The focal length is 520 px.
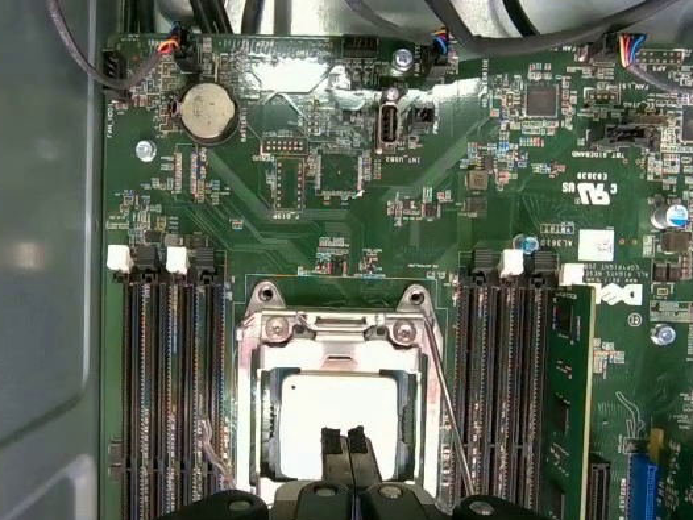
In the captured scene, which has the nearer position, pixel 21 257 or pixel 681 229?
pixel 21 257

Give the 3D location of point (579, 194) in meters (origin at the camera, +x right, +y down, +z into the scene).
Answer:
(0.088, -0.025, 0.203)

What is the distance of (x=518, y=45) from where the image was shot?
19.1 centimetres

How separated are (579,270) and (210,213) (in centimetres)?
13.4

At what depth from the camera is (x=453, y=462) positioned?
20.1 cm

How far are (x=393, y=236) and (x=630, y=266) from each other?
9.1 centimetres

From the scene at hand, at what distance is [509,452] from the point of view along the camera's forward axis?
20.0 centimetres

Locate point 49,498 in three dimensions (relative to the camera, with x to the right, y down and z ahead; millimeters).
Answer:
(-99, 80, 166)

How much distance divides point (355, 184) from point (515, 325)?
80mm

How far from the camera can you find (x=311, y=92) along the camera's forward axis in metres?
0.198

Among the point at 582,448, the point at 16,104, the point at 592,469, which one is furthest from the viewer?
the point at 592,469

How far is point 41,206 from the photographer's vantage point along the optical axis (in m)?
0.158

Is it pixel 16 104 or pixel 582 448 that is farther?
pixel 582 448

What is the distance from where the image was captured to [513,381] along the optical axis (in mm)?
199

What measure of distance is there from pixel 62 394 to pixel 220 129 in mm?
108

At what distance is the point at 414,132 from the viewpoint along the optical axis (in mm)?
200

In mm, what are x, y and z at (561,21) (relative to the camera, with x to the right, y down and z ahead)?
(86, -96, 215)

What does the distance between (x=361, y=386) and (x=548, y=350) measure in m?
0.071

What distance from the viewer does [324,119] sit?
198mm

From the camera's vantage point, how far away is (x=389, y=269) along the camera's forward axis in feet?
0.655

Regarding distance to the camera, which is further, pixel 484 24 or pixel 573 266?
pixel 484 24

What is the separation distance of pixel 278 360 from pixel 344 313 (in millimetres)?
30

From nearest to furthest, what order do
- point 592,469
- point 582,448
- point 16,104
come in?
1. point 16,104
2. point 582,448
3. point 592,469
